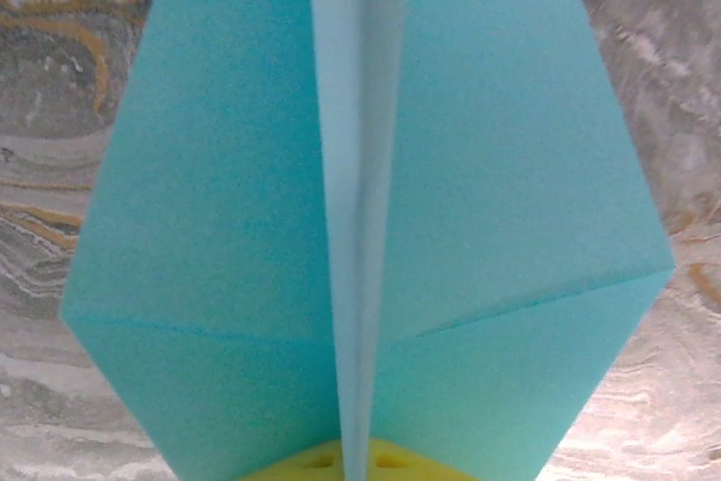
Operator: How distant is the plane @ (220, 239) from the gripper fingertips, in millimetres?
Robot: About 56 mm
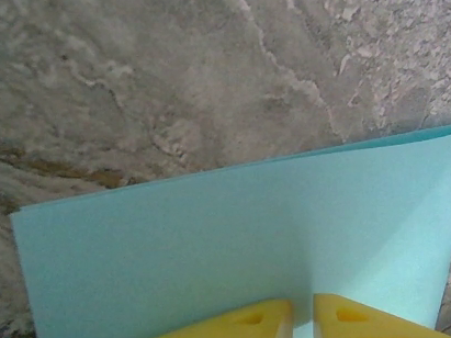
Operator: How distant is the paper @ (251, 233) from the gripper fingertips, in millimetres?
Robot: About 27 mm
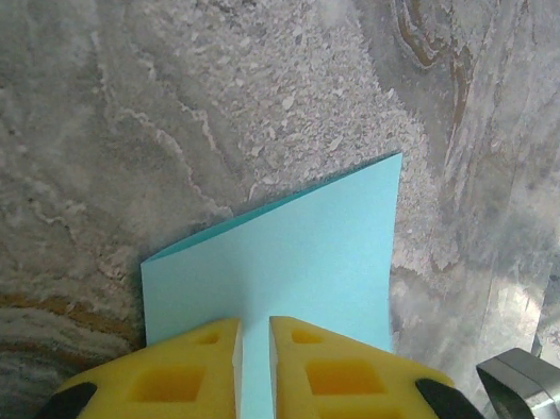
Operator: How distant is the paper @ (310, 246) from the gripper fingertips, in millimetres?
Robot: About 28 mm
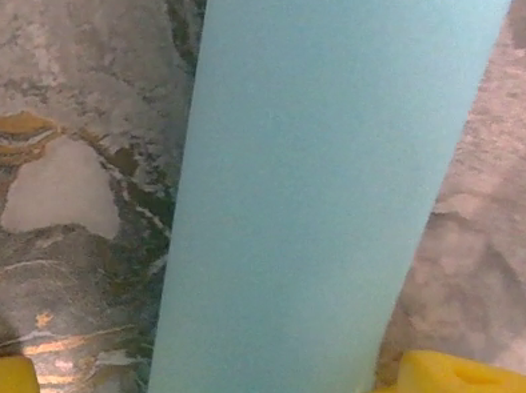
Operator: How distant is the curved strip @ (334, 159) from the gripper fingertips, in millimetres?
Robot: About 46 mm
